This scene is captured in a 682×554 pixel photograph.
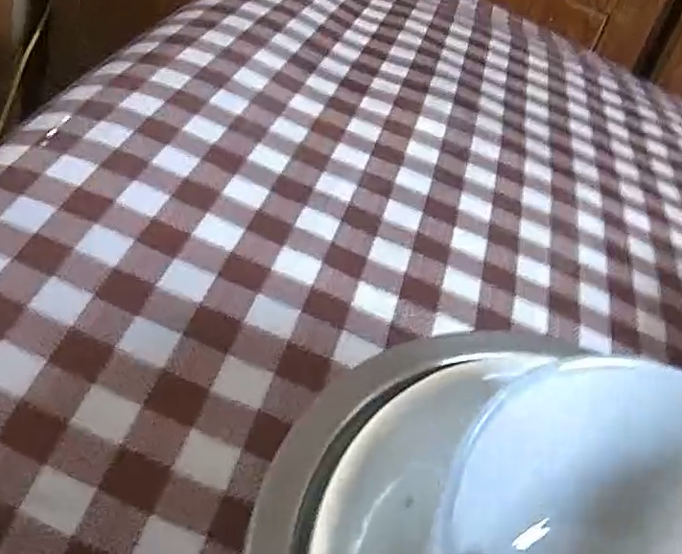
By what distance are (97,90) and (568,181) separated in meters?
0.244

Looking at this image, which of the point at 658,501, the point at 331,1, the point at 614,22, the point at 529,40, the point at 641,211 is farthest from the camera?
the point at 614,22

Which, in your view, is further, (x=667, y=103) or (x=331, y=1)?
(x=667, y=103)

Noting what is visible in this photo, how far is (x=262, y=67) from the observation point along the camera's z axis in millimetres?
358

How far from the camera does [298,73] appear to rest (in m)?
0.370

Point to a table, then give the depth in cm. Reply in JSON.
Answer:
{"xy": [156, 257], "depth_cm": 23.3}

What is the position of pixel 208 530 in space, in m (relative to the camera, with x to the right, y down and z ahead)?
(-0.033, 0.063, 0.168)

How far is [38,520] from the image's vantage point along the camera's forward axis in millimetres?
154

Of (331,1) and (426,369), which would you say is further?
(331,1)

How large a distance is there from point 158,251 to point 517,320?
0.138m

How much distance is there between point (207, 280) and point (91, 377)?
5.7 cm

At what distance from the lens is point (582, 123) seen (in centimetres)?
45.0

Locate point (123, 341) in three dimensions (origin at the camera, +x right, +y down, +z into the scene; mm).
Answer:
(-64, 18, 203)

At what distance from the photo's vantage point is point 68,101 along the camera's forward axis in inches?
11.47

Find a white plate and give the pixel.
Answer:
(377, 487)

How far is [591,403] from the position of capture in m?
0.155

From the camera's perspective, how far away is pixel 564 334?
0.277 metres

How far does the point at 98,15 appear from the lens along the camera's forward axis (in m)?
0.879

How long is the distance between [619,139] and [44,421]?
1.329 feet

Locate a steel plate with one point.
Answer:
(276, 525)

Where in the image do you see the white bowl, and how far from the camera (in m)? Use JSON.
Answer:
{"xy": [665, 525], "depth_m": 0.154}
